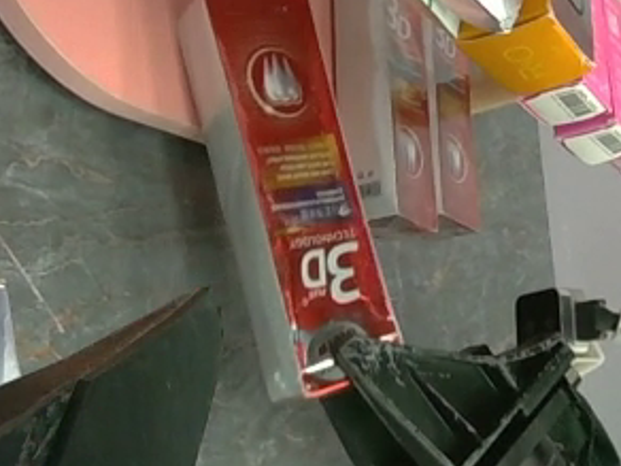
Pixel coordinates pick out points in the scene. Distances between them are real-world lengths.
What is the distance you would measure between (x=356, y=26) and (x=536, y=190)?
421mm

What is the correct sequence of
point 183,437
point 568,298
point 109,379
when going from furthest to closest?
point 568,298
point 183,437
point 109,379

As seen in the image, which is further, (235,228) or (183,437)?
(235,228)

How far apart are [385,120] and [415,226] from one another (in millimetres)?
68

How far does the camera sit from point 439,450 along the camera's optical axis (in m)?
0.387

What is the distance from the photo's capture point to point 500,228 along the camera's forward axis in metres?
0.788

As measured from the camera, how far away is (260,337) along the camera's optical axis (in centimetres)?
38.9

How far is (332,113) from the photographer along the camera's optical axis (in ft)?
1.367

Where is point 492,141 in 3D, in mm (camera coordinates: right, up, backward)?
(180, 91, -811)

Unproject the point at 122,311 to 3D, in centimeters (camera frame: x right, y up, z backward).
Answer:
(-8.6, -3.6, -41.3)

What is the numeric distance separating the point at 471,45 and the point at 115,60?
6.91 inches

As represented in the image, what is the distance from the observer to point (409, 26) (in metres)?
0.551

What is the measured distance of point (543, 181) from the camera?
0.909 m

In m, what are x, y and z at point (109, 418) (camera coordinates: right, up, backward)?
(-0.025, -0.023, -0.111)

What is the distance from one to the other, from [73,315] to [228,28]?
14.7 centimetres

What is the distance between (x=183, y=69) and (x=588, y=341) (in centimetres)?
26.2

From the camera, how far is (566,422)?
429mm

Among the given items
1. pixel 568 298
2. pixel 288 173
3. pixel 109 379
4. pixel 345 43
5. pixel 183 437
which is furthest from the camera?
pixel 345 43

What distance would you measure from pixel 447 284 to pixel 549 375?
10.72 inches

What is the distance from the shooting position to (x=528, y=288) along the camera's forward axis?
81.8cm

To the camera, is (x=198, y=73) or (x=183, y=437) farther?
(x=198, y=73)

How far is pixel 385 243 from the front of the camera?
2.008ft

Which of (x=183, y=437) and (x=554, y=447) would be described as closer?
(x=183, y=437)
